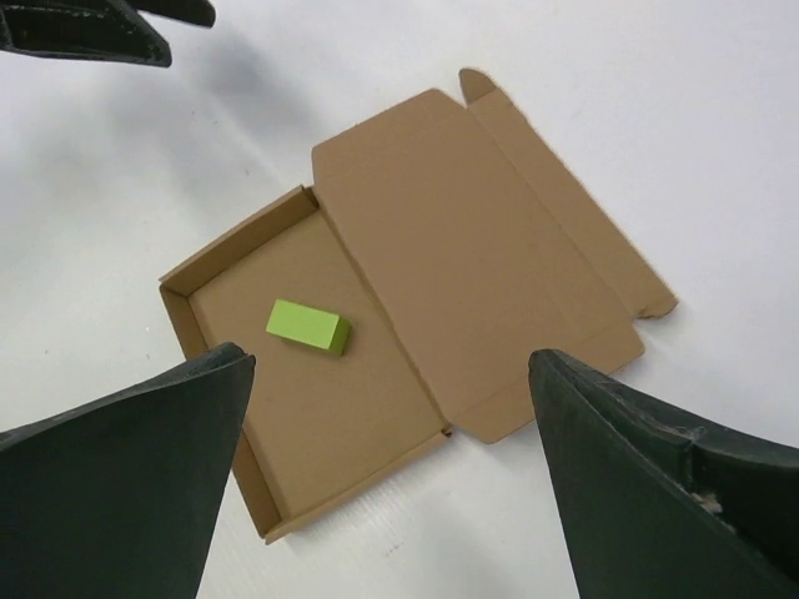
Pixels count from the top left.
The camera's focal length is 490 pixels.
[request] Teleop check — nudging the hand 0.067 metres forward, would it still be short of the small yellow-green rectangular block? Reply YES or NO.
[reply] YES
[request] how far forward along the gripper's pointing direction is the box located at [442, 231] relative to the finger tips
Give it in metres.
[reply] 0.165 metres
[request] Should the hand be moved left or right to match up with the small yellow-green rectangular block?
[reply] Left
